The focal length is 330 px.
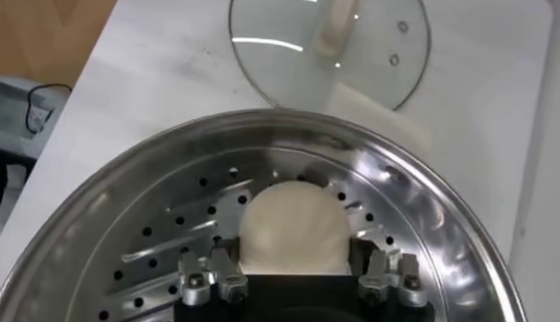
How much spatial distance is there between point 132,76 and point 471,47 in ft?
1.58

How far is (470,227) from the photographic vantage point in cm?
20.2

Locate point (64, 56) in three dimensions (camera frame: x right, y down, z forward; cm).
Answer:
(-74.7, -36.2, 113.9)

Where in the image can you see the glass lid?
(328,37)

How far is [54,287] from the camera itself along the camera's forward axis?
7.58 inches

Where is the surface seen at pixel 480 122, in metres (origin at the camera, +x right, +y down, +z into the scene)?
(0.284, -0.055, 0.468)

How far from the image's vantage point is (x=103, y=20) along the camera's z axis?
1169 mm

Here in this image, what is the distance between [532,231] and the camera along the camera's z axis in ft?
1.40

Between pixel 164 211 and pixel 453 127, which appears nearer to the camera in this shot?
pixel 164 211

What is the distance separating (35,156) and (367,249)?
0.95 m

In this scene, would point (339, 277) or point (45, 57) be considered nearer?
point (339, 277)

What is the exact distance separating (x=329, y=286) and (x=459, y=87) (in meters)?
0.43

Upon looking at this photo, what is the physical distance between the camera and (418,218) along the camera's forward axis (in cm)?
23.4

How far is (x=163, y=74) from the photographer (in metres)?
0.43

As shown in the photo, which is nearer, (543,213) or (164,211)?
(164,211)

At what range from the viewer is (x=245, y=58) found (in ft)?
1.45

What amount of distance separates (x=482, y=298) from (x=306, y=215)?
12.1 cm

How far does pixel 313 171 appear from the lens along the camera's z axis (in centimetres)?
25.8
